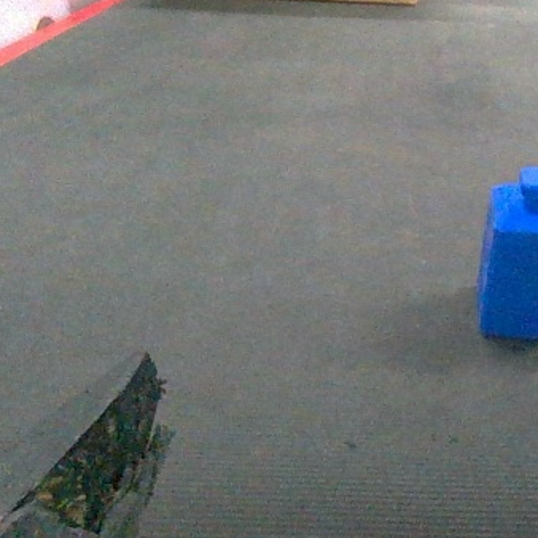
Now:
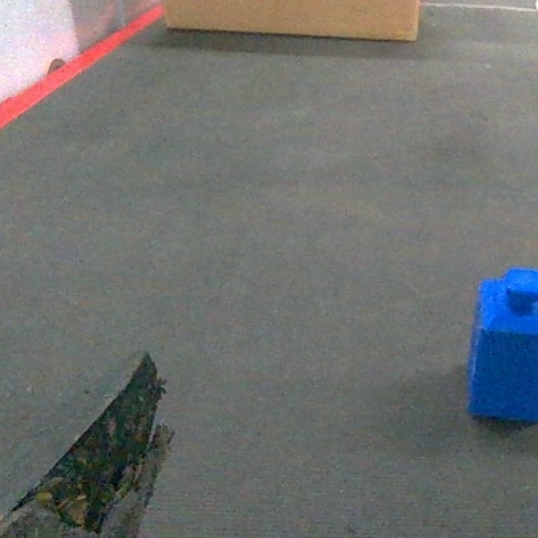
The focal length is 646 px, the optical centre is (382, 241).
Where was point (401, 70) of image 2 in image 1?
[402, 28]
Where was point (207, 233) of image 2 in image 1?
[198, 167]
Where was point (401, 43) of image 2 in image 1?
[402, 6]
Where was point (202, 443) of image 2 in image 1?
[188, 359]
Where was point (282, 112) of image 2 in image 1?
[279, 63]
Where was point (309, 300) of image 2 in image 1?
[306, 226]
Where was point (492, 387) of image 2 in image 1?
[505, 299]
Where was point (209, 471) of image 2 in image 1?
[194, 386]
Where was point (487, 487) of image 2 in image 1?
[501, 402]
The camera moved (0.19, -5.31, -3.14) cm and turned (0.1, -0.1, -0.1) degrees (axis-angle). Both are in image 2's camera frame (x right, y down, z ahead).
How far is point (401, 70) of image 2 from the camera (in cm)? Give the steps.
Same point in image 1: (402, 28)
Lens distortion: small
Without the rotation = (402, 28) rotated by (-0.1, 0.1, 0.1) degrees = (403, 29)
Disparity in y = 29 - 70 = -41 px
Pixels from centre = 29 - 241 = -212 px
Depth = (focal length * move down - pixels from centre * move ahead) / disparity = (646 * (-5.31) - (-212) * (-3.14)) / (-41) = (-3430.26 - 665.68) / (-41) = -4095.94 / (-41) = 99.9 cm
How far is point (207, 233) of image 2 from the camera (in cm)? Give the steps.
Same point in image 1: (198, 167)
Lens distortion: small
Without the rotation = (198, 167) rotated by (-0.1, 0.1, 0.1) degrees = (199, 168)
Disparity in y = 168 - 233 = -65 px
Pixels from centre = 168 - 241 = -73 px
Depth = (focal length * move down - pixels from centre * move ahead) / disparity = (646 * (-5.31) - (-73) * (-3.14)) / (-65) = (-3430.26 - 229.22) / (-65) = -3659.48 / (-65) = 56.3 cm
